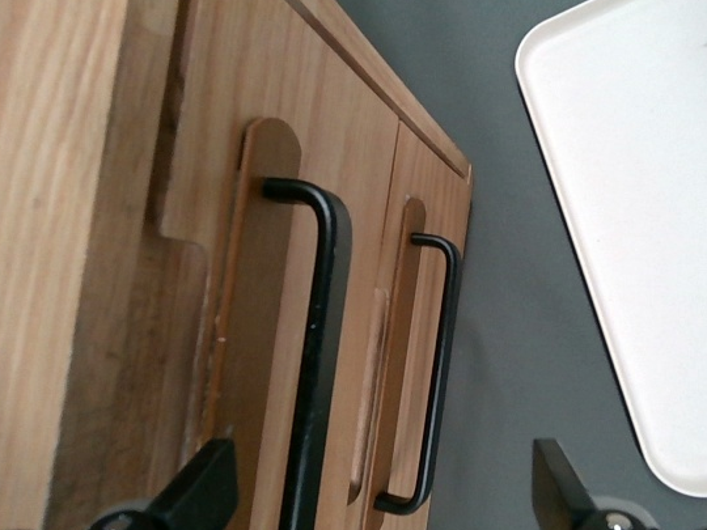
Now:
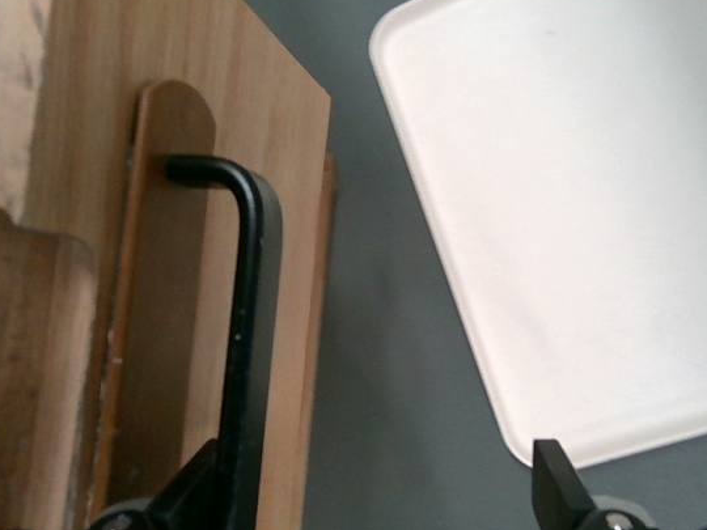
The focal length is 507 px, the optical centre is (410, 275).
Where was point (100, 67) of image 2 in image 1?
moved
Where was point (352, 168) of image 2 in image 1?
[492, 180]
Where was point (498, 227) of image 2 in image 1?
[643, 243]
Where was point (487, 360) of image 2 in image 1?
[628, 377]
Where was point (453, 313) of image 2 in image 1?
[592, 328]
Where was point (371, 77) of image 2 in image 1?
[513, 91]
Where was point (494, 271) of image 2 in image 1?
[638, 288]
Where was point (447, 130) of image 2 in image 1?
[592, 144]
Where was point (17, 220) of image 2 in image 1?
moved
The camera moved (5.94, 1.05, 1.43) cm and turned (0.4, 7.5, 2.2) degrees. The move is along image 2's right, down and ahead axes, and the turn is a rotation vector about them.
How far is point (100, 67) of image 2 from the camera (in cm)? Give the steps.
Match in image 1: it moved, so can't triangulate
Depth ≈ 13.0 cm
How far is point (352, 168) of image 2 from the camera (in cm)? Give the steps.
Match in image 1: (492, 180)
Lens distortion: small
Without the rotation = (492, 180) rotated by (-0.4, -7.5, -2.2) degrees = (421, 183)
Parallax in x = 421 - 352 = 69 px
Pixels from centre = 421 - 410 = 11 px
Depth = (focal length × move right - pixels from centre × move ahead) / parallax = (507 × 5.94 - 11 × 1.43) / 69 = (3011.58 - 15.73) / 69 = 2995.85 / 69 = 43.4 cm
